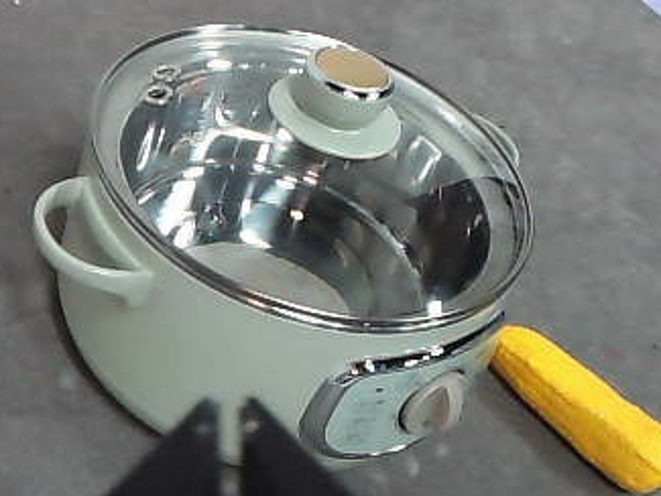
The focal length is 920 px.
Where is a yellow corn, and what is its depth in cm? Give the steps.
Position in the image: (609, 429)
Edge pixels: (566, 435), (607, 382)
Size in pixels = √((607 - 566)² + (435 - 382)²) = 67 px
Actual size ≈ 4.1 cm
Depth = focal length × actual size / size in pixels = 920 × 4.1 / 67 = 56.3 cm
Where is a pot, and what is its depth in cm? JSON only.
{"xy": [297, 230], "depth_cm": 60.1}
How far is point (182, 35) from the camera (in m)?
0.530
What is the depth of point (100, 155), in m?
0.444
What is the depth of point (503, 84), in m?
0.875
